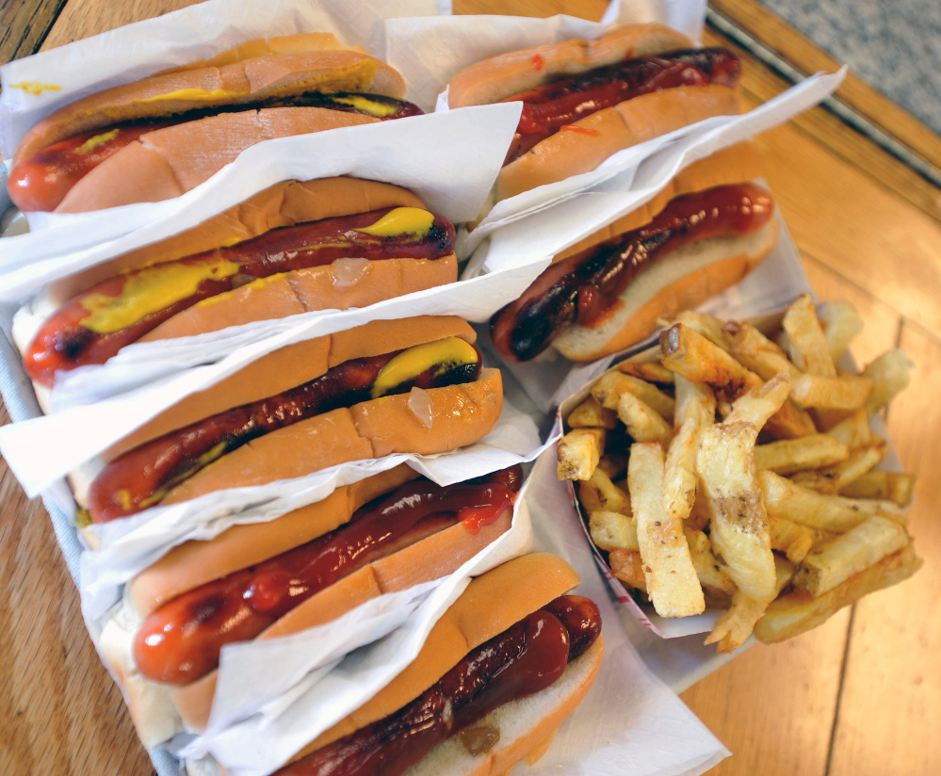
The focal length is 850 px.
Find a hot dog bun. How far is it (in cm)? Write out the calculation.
Location: (331, 426)
Edge pixels: (71, 478), (496, 377)
Apparent size = √((496 - 71)² + (478 - 377)²) = 437 px
Physical size ≈ 13.8 cm
Depth = focal length × physical size / apparent size = 850 × 13.8 / 437 = 26.8 cm
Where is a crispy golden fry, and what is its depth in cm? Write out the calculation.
Location: (738, 508)
Edge pixels: (719, 425), (756, 598)
Apparent size = √((756 - 719)² + (598 - 425)²) = 177 px
Physical size ≈ 5.8 cm
Depth = focal length × physical size / apparent size = 850 × 5.8 / 177 = 27.9 cm
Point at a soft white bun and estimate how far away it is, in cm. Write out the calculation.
Location: (669, 291)
Edge pixels: (561, 353), (776, 227)
Apparent size = √((776 - 561)² + (353 - 227)²) = 249 px
Physical size ≈ 10.4 cm
Depth = focal length × physical size / apparent size = 850 × 10.4 / 249 = 35.5 cm
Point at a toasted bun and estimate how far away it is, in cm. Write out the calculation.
Location: (214, 91)
Edge pixels: (24, 137), (392, 69)
Apparent size = √((392 - 24)² + (137 - 69)²) = 374 px
Physical size ≈ 12.5 cm
Depth = focal length × physical size / apparent size = 850 × 12.5 / 374 = 28.4 cm
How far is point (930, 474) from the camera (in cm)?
40.8
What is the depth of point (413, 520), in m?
0.280
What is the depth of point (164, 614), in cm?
24.3
